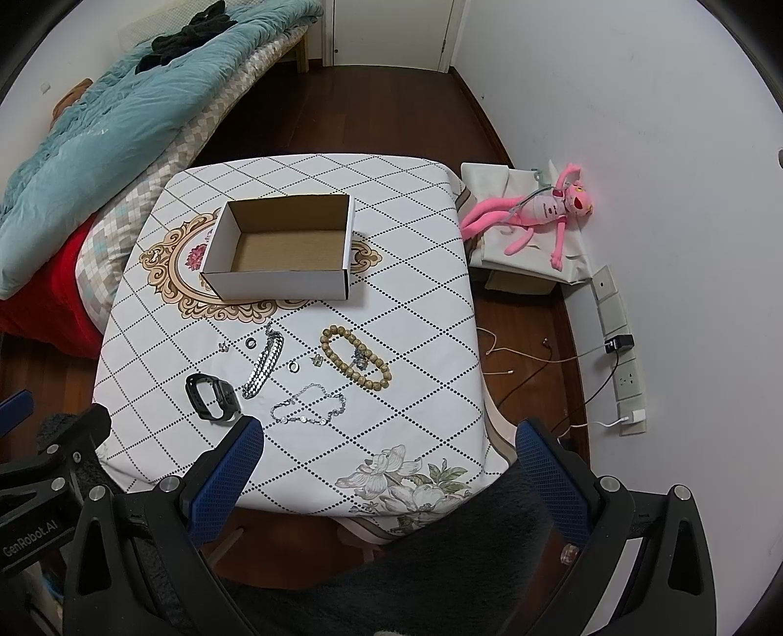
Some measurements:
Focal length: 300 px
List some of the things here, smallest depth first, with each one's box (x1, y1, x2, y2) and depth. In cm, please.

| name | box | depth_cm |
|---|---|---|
| black smart watch | [185, 373, 240, 422] | 29.8 |
| wooden bead bracelet | [320, 325, 392, 391] | 33.6 |
| silver chain bracelet | [241, 323, 284, 399] | 33.7 |
| white cardboard box | [201, 194, 354, 303] | 39.4 |
| black power adapter | [604, 334, 635, 354] | 53.4 |
| white power strip | [592, 266, 648, 435] | 54.4 |
| pink plush toy | [460, 163, 593, 271] | 64.4 |

